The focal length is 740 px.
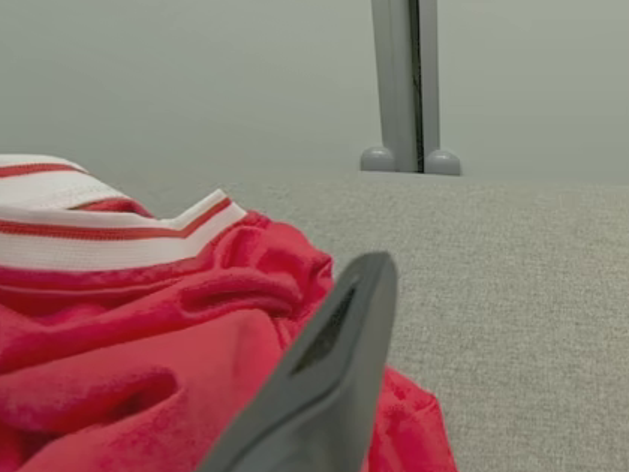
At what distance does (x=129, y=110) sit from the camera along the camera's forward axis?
0.912 metres

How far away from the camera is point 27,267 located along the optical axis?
0.736 feet

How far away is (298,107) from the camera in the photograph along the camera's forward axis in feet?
2.789

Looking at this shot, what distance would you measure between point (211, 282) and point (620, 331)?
17.3 cm

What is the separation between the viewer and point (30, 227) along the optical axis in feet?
0.749

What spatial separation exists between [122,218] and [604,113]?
24.92 inches

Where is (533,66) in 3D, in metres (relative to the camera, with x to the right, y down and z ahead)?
(0.225, -0.179, 0.746)

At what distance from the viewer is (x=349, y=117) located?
83.8cm

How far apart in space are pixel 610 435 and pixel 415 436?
7.6 cm

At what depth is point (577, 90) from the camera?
743 mm

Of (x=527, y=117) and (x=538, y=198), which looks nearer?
(x=538, y=198)

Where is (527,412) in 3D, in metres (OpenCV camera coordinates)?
(0.077, 0.066, 0.266)

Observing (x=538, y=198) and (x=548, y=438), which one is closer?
(x=548, y=438)

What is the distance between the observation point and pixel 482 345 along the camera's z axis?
0.304 meters

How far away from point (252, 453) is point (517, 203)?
370mm

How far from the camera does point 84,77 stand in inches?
35.80

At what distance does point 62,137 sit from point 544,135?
550 millimetres

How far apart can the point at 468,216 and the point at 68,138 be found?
0.649 m

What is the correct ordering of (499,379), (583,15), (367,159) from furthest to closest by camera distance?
(367,159) > (583,15) > (499,379)

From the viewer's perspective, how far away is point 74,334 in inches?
8.36

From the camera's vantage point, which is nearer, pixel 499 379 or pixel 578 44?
pixel 499 379

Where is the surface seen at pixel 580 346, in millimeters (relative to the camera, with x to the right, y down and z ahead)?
(108, 47, 295)

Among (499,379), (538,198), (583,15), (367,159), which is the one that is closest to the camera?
(499,379)
